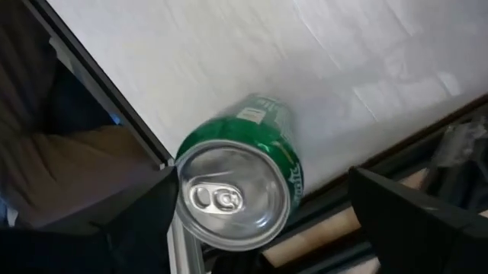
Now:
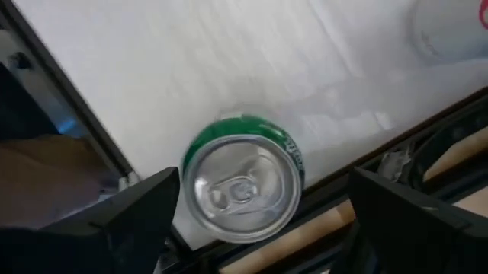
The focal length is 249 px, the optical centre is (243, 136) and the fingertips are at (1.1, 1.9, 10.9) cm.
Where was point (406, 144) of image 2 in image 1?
[478, 113]
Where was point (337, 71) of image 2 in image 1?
[391, 32]
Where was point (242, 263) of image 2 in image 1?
[283, 246]
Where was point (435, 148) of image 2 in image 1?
out of view
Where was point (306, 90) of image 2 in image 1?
[355, 58]
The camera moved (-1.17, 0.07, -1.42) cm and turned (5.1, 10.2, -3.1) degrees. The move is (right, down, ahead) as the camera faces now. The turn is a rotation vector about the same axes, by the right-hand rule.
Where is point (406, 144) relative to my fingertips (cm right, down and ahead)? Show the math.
In image 1: (478, 113)
Lens distortion: small
Without the rotation = (478, 113) rotated by (-5.1, -10.2, 3.1) degrees = (405, 147)
Parallax in y = 147 - 144 = 3 px, too small to triangulate
Depth ~ 21.5 cm
Right of the camera ~ 14.3 cm
Down from the camera ~ 0.7 cm
From the fingertips = (right, down, depth) - fingertips = (14.3, 0.7, 21.5) - (1.1, 1.9, 10.9) = (13.2, -1.2, 10.6) cm
Between the fingers? no
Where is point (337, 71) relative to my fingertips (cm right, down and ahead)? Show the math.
In image 1: (391, 32)
Lens distortion: small
Without the rotation = (391, 32) rotated by (-5.1, -10.2, 3.1) degrees = (337, 71)
Parallax in x = 337 - 337 = 0 px, too small to triangulate
Depth ~ 21.8 cm
Right of the camera = (x - centre x) * depth / focal length = (337 - 243) * 21.8 / 249 = 8.2 cm
Down from the camera = (y - centre y) * depth / focal length = (71 - 136) * 21.8 / 249 = -5.7 cm
From the fingertips = (right, down, depth) - fingertips = (8.2, -5.7, 21.8) - (1.1, 1.9, 10.9) = (7.1, -7.6, 10.9) cm
Between the fingers? no
